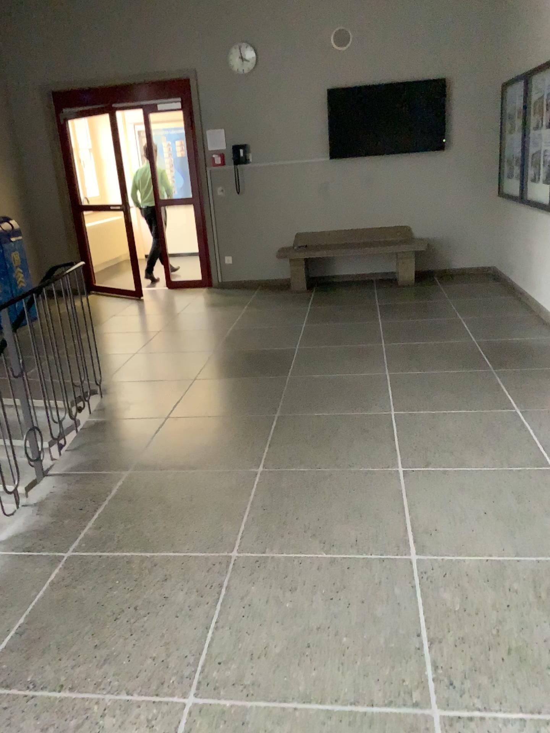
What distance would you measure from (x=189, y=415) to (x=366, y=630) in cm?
206

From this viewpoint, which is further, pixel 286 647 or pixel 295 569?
pixel 295 569

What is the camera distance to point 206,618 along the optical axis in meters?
2.05

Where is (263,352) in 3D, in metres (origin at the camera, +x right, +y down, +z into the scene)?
(-0.08, -0.05, 4.81)

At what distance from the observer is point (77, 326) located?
386 centimetres

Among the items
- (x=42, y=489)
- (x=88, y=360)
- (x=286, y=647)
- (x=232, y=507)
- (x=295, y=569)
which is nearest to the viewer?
(x=286, y=647)

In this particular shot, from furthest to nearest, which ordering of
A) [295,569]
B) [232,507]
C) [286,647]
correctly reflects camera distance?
1. [232,507]
2. [295,569]
3. [286,647]

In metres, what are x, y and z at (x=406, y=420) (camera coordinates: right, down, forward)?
(0.75, 0.35, 3.43)

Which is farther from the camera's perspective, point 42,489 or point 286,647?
point 42,489

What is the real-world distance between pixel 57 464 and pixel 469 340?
3.15 metres

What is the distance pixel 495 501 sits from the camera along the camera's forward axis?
2.60m

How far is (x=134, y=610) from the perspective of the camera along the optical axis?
212cm

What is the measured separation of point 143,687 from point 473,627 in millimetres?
1030

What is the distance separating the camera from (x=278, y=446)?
10.7 ft

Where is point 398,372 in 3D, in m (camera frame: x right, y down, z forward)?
(0.86, 0.10, 4.20)

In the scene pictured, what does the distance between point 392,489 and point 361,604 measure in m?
0.76

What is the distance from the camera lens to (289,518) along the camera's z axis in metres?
2.59

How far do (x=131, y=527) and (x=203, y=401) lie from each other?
1.43m

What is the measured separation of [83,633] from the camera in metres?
2.03

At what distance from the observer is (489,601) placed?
6.64ft

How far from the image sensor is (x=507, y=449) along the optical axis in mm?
3035

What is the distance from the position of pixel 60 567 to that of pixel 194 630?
69 centimetres
